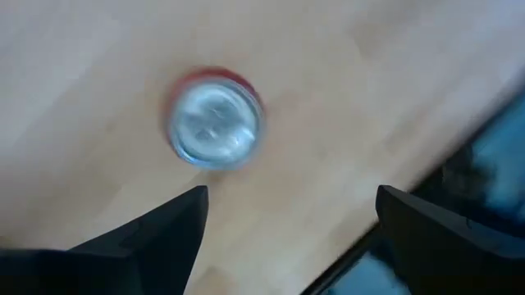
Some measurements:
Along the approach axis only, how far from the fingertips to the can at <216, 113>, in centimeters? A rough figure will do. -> About 17 centimeters
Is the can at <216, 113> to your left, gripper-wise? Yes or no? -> Yes
